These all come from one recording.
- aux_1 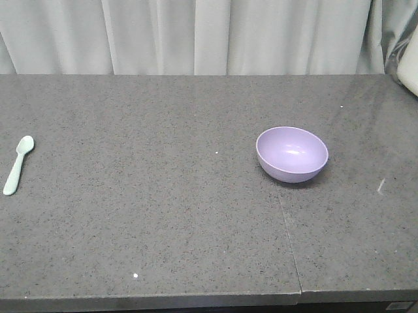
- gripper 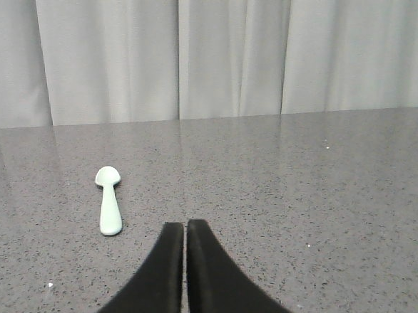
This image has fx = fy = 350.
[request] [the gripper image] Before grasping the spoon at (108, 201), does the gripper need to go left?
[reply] yep
